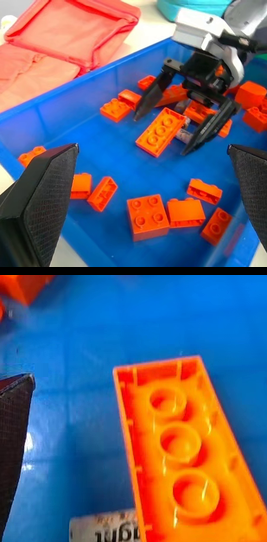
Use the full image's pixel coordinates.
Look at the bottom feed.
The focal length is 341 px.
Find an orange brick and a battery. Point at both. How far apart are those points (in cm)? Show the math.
Orange brick: pixel (191, 463), depth ≈ 10.2 cm
Battery: pixel (106, 541), depth ≈ 9.6 cm
Gap in the image plane ≈ 3.3 cm
Depth gap = 10.2 - 9.6 = 0.6 cm
Straight-line distance = √(gap in the image plane² + depth gap²) = √(3.3² + 0.6²) = 3.4 cm
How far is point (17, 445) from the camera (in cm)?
8.6
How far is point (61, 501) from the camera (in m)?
0.111
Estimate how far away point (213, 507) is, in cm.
9.2
